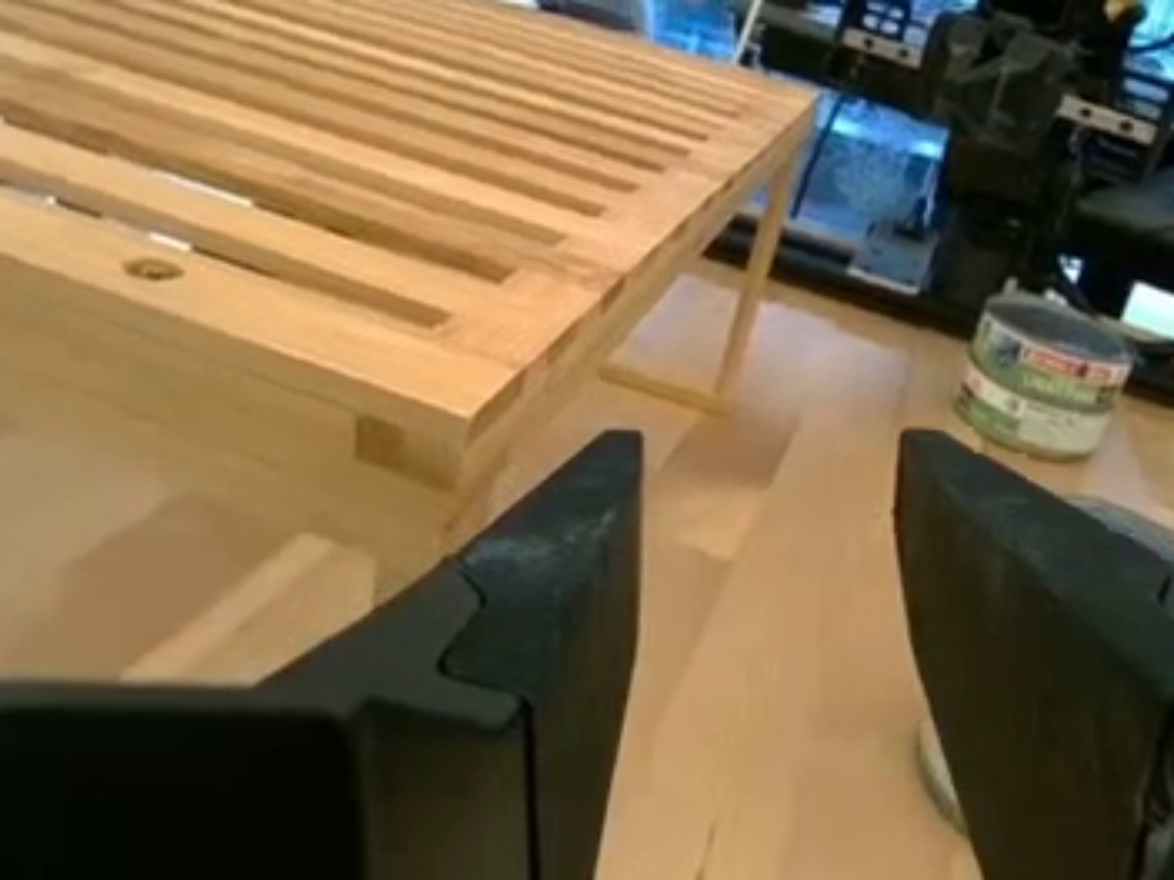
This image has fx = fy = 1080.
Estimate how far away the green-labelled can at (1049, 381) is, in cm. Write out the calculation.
Actual size ≈ 7.9 cm
Edges: (972, 353), (1112, 405)
Size in the image = √((1112 − 972)² + (405 − 353)²) = 149 px
Depth = focal length × actual size ÷ size in the image = 1080 × 7.9 ÷ 149 = 57.3 cm
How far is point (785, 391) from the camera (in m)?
0.587
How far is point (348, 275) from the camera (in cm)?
17.3
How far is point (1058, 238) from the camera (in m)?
0.723
